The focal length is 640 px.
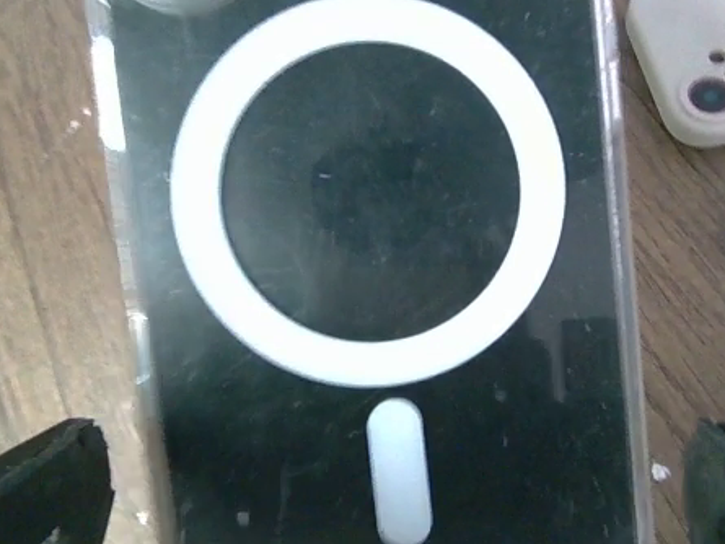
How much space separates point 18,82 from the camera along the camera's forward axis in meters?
0.32

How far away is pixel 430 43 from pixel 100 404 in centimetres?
22.2

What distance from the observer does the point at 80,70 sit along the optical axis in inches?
12.48

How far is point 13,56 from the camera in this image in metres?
0.33

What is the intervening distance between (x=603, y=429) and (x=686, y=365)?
143 mm

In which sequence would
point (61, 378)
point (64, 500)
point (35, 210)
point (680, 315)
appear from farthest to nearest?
1. point (35, 210)
2. point (61, 378)
3. point (680, 315)
4. point (64, 500)

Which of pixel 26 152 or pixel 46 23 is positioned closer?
pixel 26 152

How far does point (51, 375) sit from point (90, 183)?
8.7 centimetres

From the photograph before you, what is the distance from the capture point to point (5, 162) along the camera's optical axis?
0.31 metres

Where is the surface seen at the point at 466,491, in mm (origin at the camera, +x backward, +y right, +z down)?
(-96, 16, 33)

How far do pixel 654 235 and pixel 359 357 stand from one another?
0.584 feet

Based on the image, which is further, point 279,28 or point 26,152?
point 26,152

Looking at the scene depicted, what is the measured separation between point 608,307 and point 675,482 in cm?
14.7

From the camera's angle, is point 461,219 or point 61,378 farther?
point 61,378

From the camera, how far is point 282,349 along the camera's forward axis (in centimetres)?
9.3

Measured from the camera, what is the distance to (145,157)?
92 mm

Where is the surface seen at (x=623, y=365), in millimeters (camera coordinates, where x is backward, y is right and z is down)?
(-92, 38, 14)

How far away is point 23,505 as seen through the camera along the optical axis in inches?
3.05

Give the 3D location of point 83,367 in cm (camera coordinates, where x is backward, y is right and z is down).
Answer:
(-26.5, -11.3, 3.8)

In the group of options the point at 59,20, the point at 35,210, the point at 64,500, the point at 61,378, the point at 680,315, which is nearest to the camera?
the point at 64,500

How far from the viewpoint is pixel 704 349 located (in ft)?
0.71

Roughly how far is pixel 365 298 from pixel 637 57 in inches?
8.56

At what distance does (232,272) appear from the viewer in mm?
92
